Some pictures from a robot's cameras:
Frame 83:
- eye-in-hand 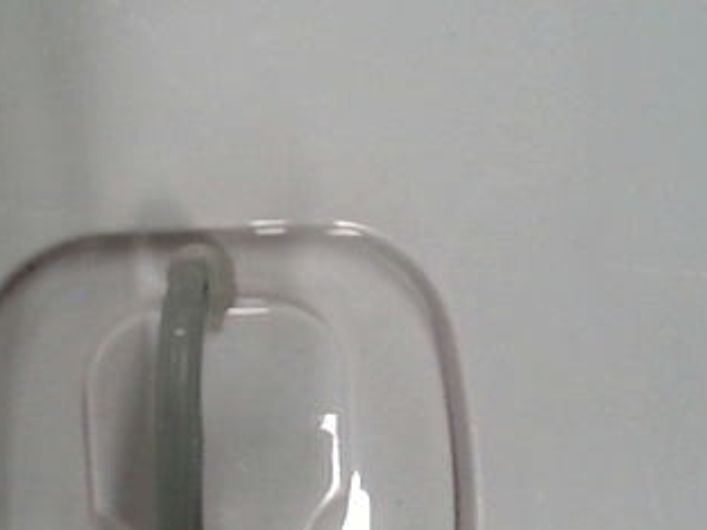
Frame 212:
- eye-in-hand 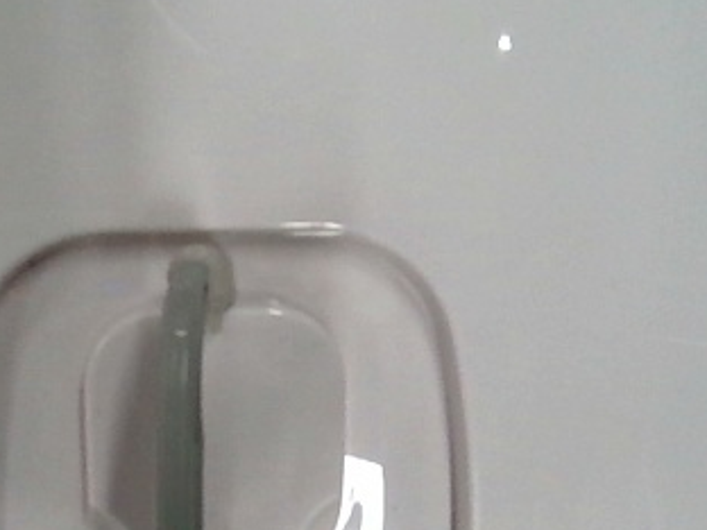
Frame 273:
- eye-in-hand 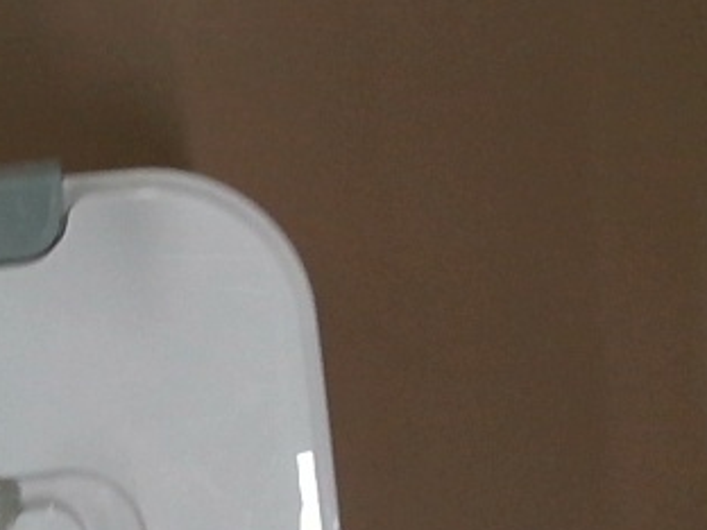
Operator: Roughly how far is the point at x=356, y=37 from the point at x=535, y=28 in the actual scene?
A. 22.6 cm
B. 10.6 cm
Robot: B.
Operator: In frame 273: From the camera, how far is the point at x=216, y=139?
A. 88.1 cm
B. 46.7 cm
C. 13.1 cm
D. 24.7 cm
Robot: B.
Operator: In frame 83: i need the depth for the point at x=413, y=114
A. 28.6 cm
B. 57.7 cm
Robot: A.
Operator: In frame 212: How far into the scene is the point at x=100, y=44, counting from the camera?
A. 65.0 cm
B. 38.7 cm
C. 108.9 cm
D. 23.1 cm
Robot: D.
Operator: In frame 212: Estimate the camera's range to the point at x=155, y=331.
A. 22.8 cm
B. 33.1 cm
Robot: A.
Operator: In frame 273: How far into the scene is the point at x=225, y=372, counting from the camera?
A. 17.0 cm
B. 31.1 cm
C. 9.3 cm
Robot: B.
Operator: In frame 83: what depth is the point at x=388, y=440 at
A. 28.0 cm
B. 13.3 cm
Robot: A.
